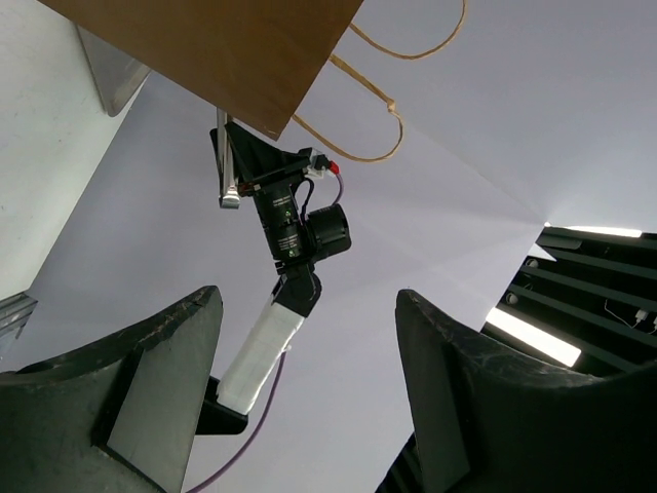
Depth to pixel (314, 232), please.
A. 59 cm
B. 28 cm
A. 59 cm
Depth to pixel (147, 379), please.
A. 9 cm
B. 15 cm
A. 9 cm
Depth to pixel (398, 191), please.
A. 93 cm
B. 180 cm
A. 93 cm
